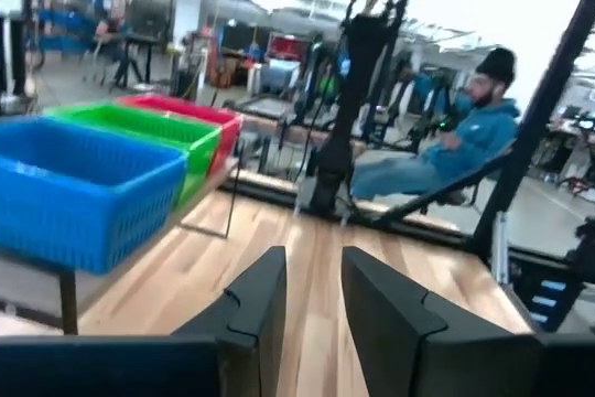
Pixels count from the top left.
Q1. What's the horizontal offset of the blue basket at column 55, row 189 from the tool tip in this view?
[1] right: 15.1 cm
[2] left: 15.1 cm
A1. [2]

Q2. In the direction the gripper is pointing, how far off is the blue basket at column 55, row 189?
[1] 10.8 cm
[2] 6.4 cm
A2. [1]

Q3. Right or left: which way to slide the gripper toward the green basket at column 172, row 131?
[1] right
[2] left
A3. [2]

Q4. What's the forward offset of the green basket at column 172, row 131 from the fingertips along the tool axis?
[1] 48.7 cm
[2] 100.9 cm
[3] 70.1 cm
[4] 33.9 cm
A4. [4]

